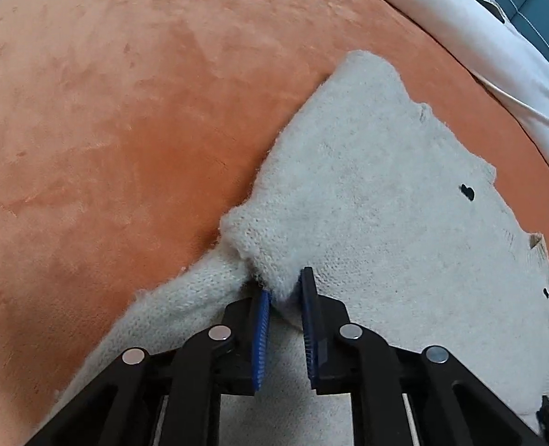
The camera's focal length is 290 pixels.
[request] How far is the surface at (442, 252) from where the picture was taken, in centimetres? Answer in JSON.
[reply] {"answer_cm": 18.1}
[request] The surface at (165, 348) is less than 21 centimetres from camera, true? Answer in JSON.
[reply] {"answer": true}
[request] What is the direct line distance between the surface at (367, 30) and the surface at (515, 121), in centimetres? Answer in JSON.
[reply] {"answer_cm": 58.7}
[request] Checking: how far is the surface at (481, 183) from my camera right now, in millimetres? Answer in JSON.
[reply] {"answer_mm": 244}
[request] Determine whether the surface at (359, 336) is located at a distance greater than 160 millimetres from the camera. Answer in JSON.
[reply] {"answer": false}
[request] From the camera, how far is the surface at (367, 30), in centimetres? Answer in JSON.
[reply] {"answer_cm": 31.0}
